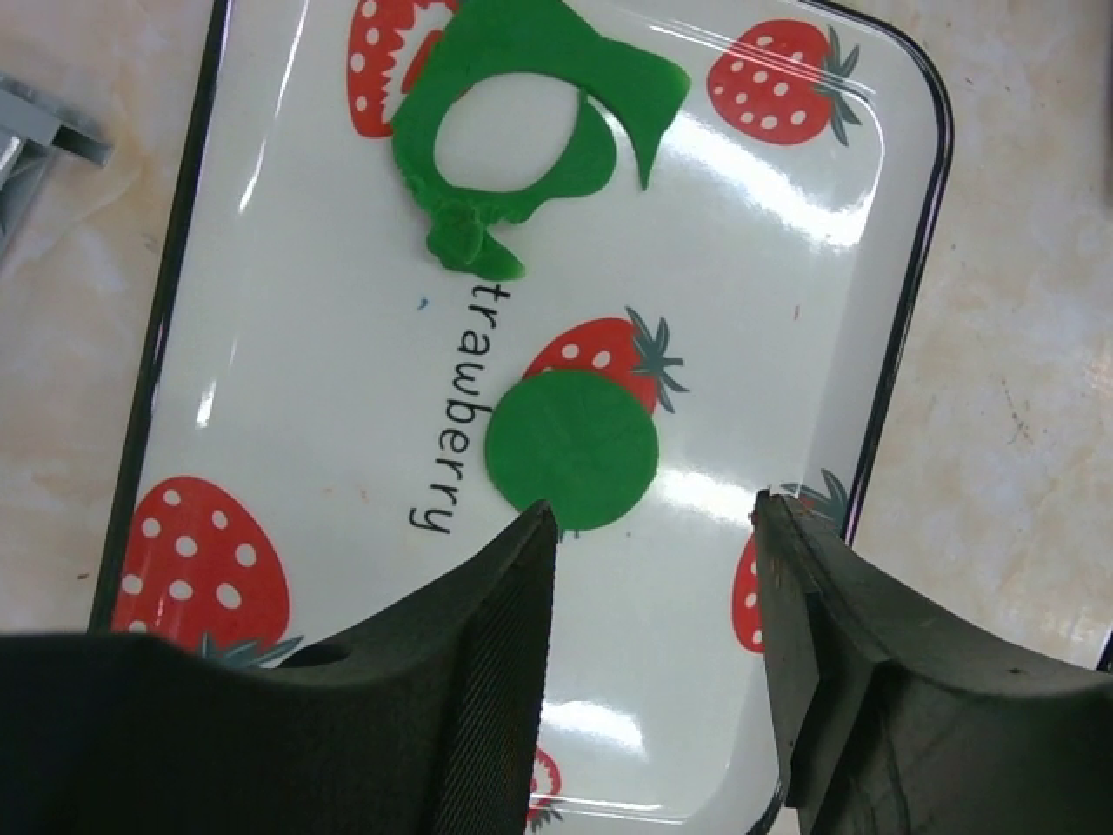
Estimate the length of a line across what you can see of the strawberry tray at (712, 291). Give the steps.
Physical size ≈ 26.9 cm
Edges: (155, 308), (872, 457)
Size in pixels = sqrt((872 - 155)^2 + (457 - 308)^2) = 732 px
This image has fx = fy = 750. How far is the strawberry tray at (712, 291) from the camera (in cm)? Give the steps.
Distance = focal length * physical size / size in pixels = 750 * 26.9 / 732 = 27.6 cm
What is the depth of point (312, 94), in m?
0.259
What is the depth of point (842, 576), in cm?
10.7
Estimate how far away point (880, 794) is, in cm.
7.2
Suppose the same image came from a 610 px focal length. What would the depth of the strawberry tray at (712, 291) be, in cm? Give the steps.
Distance = focal length * physical size / size in pixels = 610 * 26.9 / 732 = 22.4 cm
